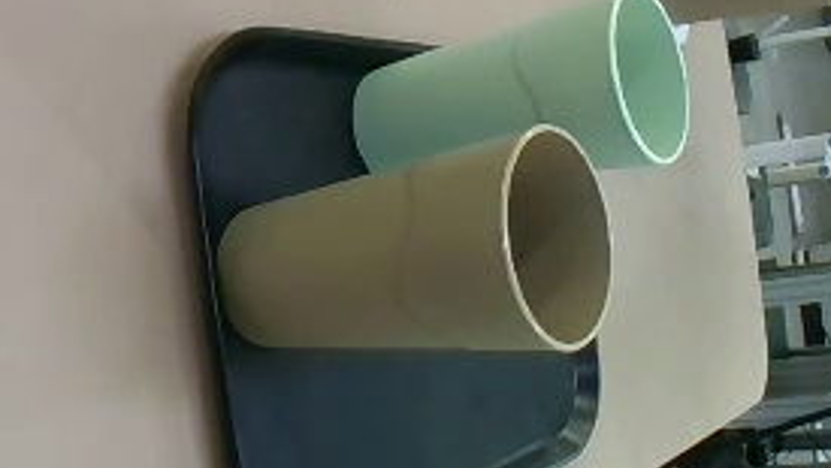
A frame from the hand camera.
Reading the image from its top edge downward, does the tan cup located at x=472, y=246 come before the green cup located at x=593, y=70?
no
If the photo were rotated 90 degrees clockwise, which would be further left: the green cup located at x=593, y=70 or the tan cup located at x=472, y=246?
the tan cup
